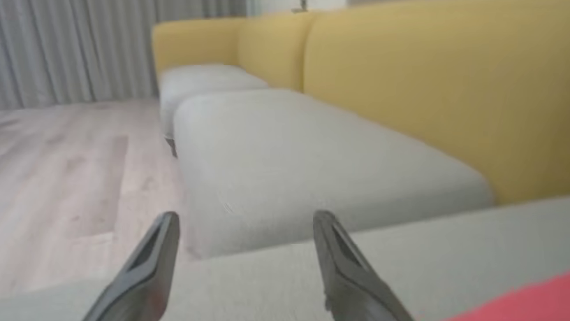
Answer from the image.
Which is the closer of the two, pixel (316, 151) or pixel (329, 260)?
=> pixel (329, 260)
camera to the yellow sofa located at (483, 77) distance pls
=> 784 millimeters
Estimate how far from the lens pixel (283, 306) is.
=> 314 millimeters
